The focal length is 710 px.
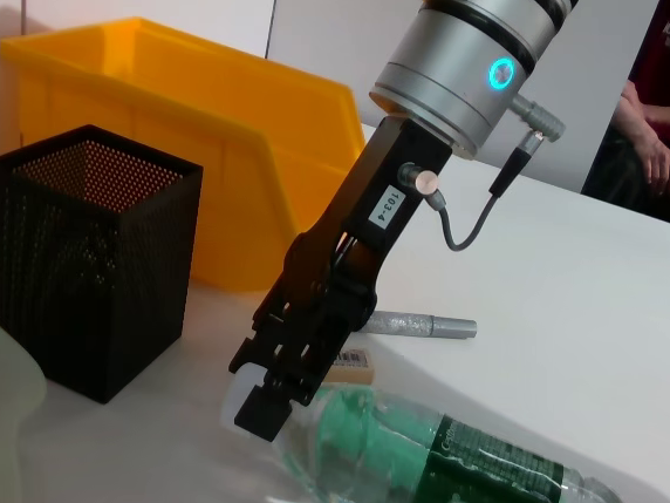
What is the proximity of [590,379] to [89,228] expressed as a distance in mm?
333

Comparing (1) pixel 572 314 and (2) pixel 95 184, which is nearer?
(2) pixel 95 184

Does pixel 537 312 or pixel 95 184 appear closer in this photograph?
pixel 95 184

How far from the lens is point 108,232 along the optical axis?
315 mm

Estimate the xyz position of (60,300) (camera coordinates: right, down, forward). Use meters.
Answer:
(-0.130, 0.023, 0.343)

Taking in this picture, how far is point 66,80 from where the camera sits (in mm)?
435

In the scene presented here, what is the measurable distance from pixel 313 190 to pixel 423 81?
266 mm

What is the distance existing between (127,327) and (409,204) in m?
0.156

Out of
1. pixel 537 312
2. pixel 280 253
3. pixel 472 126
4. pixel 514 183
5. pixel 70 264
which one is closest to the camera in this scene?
pixel 472 126

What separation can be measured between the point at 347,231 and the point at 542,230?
1.397 feet

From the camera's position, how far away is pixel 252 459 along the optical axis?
352 mm

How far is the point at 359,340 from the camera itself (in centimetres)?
45.7

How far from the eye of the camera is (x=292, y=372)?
1.013ft

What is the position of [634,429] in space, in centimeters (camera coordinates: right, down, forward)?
(18.2, 10.8, 43.8)

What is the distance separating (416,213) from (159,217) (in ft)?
1.127

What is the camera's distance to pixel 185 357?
1.340 feet

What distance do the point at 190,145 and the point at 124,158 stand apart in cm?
5.0

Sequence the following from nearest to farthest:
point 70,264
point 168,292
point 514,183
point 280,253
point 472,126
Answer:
point 472,126 < point 70,264 < point 168,292 < point 280,253 < point 514,183

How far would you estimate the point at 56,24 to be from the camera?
51.2 centimetres

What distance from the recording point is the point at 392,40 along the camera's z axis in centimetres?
82.2

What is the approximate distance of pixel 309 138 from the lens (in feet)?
1.760

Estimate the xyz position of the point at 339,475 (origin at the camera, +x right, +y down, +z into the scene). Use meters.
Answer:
(0.002, 0.095, 0.306)

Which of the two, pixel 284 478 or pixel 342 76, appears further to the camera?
pixel 342 76
